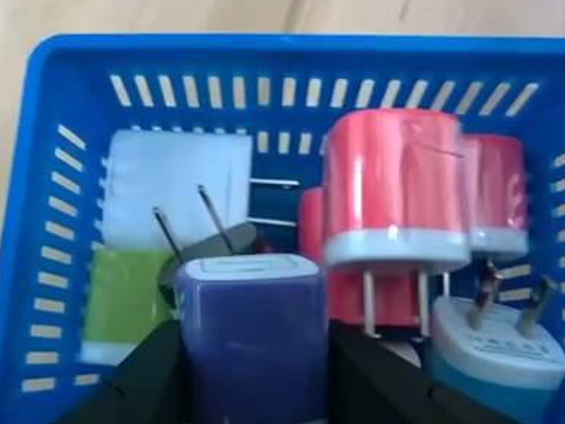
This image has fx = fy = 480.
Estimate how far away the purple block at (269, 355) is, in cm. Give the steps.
Actual size ≈ 2.5 cm
Opposite edges: (189, 361), (327, 351)
Apparent size = √((327 − 189)² + (361 − 351)²) = 138 px
Distance = focal length × actual size ÷ apparent size = 480 × 2.5 ÷ 138 = 8.7 cm
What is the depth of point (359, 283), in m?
0.12
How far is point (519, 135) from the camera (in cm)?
12.8
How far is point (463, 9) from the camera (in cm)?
17.6
